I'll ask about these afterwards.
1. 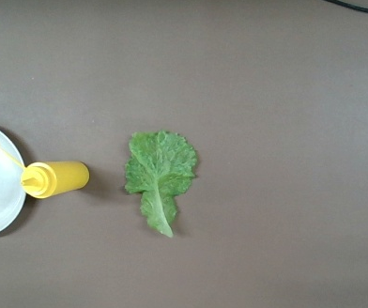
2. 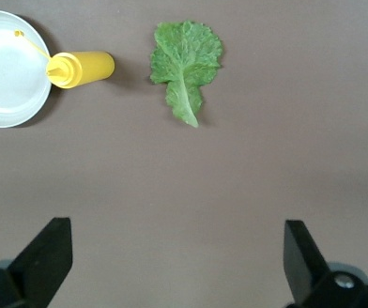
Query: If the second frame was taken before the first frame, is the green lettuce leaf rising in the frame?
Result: No
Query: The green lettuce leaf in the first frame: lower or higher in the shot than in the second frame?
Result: Lower
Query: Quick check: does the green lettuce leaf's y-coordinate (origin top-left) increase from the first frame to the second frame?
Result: No
